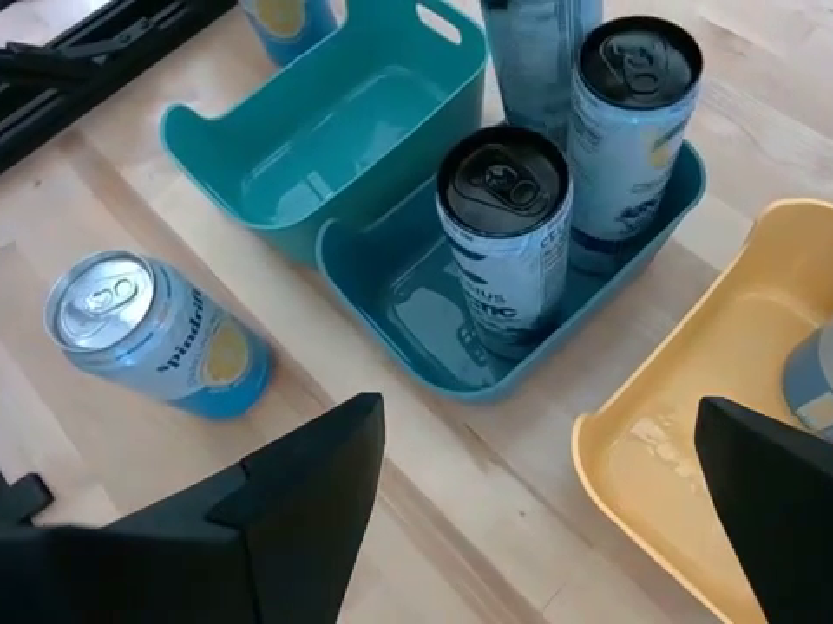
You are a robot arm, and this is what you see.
Prompt: How much jaw opening does the silver-and-blue soda can at pixel x=143, y=330 require?
Options: 2.5 in | 1.6 in | 3.8 in | 1.0 in
Response: 2.5 in

Prompt: From the camera, how far is the yellow tray?
Options: 13.6 in | 6.5 in
Response: 13.6 in

Prompt: What length does the silver-and-blue soda can at pixel x=143, y=330 have?
Options: 5.1 in | 2.4 in
Response: 5.1 in

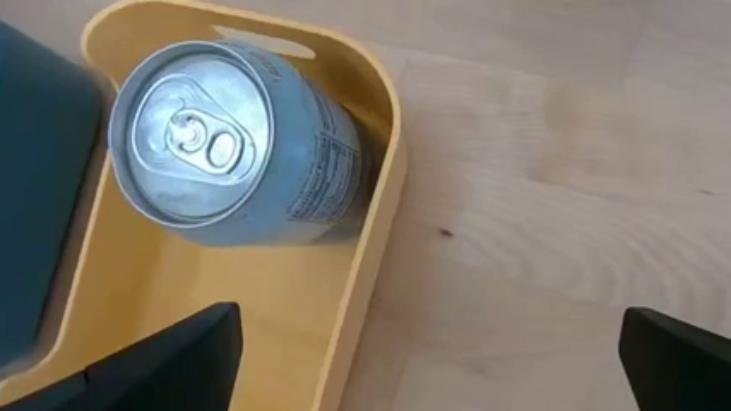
Prompt: How much jaw opening does the silver can at pixel x=238, y=153 require?
Options: 2.3 in | 1.3 in
Response: 2.3 in

Prompt: From the camera, how far is the silver can at pixel x=238, y=153?
Options: 6.1 in | 10.8 in
Response: 6.1 in

Prompt: What length does the silver can at pixel x=238, y=153 have?
Options: 3.3 in | 6.0 in
Response: 3.3 in

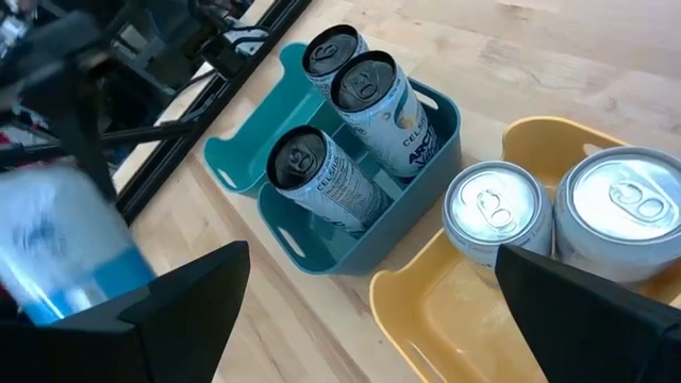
Prompt: From the camera, how far is the yellow tray?
Options: 26.4 in | 12.1 in
Response: 12.1 in

